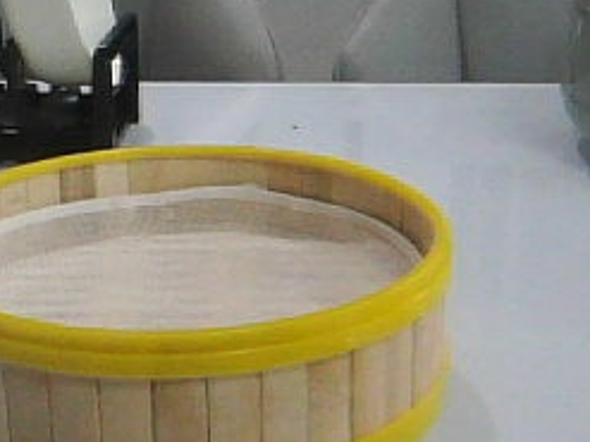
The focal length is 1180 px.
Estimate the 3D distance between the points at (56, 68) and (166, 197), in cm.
21.1
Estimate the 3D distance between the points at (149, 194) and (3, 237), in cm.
7.9
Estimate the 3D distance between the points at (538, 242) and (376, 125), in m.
0.244
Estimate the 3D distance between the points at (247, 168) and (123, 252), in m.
0.074
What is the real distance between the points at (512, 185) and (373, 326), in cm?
36.1
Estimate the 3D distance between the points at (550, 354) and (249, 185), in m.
0.165
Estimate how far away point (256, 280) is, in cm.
51.9
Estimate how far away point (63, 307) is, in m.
0.499
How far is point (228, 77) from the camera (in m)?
0.991
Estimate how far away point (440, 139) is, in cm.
82.6
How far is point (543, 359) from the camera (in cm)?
51.3
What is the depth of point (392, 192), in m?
0.522
